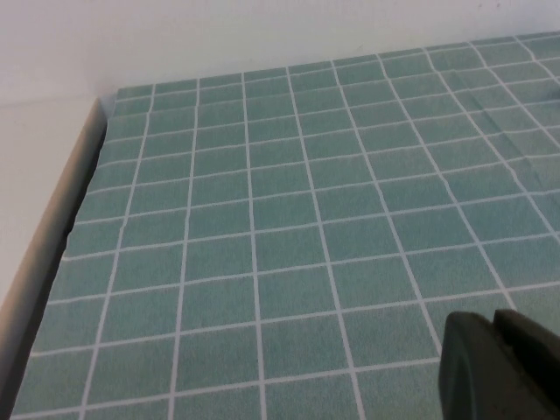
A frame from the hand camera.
### Check which of the spot at (66, 207) and the spot at (218, 104) is farther from the camera.
spot at (218, 104)

### Now find how far the spot at (218, 104) is from the spot at (269, 155). (Unit: centimetres) Just the number.
11.4

### Estimate depth: the spot at (5, 96). (Unit: centimetres) Just the number.
58.0

### Give me the range from the camera to the spot at (93, 20). (Unit: centimetres) Just the number.
53.6

### How far would I have to move to get from the spot at (412, 107) to the spot at (5, 96) in a straight line (centimetres)? Just the number.
42.9

### Report the depth value at the spot at (11, 193). (Unit: centimetres) Just the number.
44.8

### Find the distance between the spot at (412, 107) and the camera. (Unit: centimetres) Just the number.
48.4

### The spot at (93, 20) is how far from the spot at (66, 207) (centimetres)? Just the number.
20.7

